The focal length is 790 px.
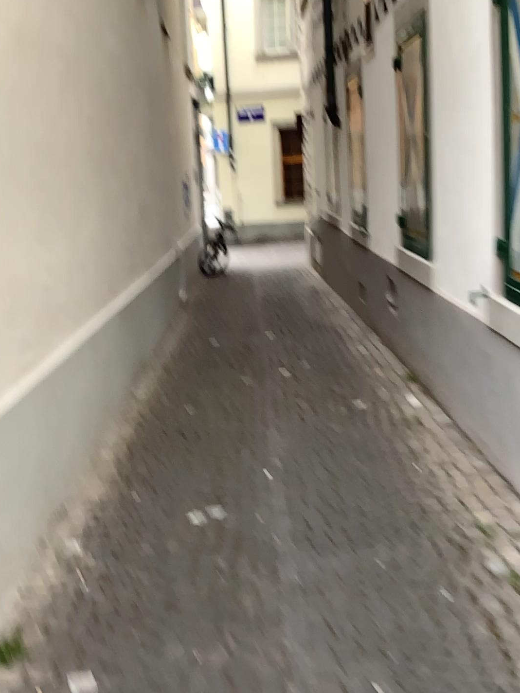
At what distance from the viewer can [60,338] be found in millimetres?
3884

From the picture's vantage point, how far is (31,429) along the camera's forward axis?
3.26m

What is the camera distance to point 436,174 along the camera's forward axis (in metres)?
4.58

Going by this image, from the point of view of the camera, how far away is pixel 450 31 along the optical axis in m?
4.19

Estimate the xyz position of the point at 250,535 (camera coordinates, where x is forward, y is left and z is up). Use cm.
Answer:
(344, 4, -83)

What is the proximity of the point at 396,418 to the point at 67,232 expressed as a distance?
228cm

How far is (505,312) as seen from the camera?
3532mm

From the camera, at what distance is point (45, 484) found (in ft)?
11.3

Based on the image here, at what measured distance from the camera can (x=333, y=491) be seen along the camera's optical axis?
3.88 m

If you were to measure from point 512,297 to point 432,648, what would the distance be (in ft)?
5.20

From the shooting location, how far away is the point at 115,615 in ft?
9.14

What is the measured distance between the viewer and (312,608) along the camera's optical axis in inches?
111

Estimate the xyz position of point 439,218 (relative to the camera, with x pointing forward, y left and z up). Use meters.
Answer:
(4.55, -1.04, 0.74)

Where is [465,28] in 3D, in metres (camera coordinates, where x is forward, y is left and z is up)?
(3.93, -1.02, 1.58)

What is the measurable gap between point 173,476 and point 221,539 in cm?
83

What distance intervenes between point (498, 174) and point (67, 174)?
7.22ft

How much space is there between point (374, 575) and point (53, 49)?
9.74ft

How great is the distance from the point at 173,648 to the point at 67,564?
77 cm
